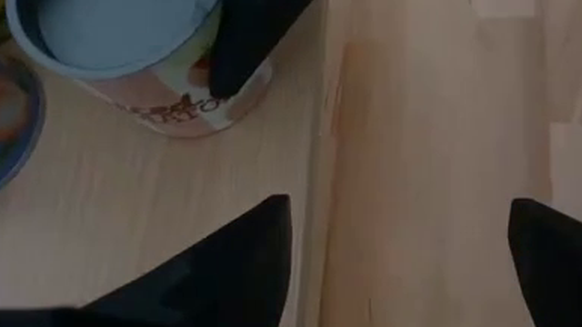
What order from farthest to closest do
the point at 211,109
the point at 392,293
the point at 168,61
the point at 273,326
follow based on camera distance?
the point at 392,293 > the point at 211,109 > the point at 168,61 > the point at 273,326

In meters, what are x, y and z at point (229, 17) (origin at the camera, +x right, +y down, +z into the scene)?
(-0.017, -0.041, 0.139)

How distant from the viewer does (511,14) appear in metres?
0.317

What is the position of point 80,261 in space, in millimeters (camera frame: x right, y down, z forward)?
(-73, 34, 186)

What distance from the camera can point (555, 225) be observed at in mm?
85

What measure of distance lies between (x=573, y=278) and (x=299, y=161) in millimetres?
108

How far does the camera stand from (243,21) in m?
0.137

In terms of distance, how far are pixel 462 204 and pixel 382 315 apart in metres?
0.083

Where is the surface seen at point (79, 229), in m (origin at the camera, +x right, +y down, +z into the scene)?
(-0.075, 0.024, 0.190)

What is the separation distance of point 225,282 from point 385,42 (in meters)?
0.296

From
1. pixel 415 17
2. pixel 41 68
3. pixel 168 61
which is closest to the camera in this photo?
pixel 168 61

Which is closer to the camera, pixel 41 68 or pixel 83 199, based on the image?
pixel 83 199

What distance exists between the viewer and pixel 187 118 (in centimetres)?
16.5

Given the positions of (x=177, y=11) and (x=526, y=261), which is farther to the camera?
(x=177, y=11)

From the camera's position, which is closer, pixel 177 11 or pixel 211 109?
pixel 177 11

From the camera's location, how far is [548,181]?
0.924ft

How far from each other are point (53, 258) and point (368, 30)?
0.244 meters

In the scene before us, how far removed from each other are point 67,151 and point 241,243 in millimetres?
143

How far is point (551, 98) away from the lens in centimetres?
29.4

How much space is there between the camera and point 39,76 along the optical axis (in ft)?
0.705

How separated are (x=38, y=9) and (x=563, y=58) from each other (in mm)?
294

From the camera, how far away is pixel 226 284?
0.069 m

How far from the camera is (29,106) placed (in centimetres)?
20.1
